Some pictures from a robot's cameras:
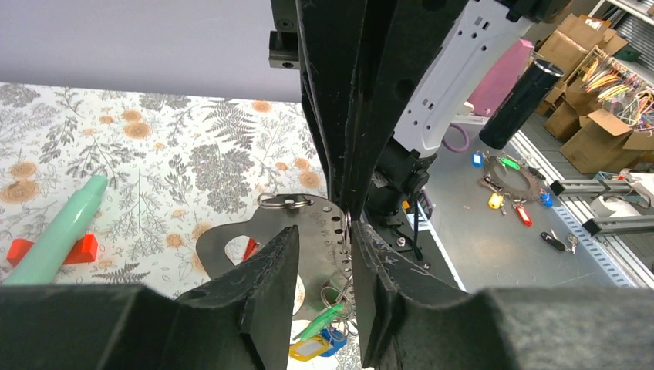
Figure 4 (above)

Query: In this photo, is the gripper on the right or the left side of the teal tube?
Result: right
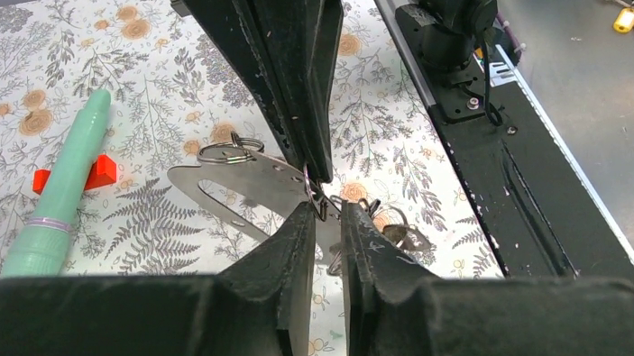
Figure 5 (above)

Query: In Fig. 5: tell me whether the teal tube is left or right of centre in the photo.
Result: left
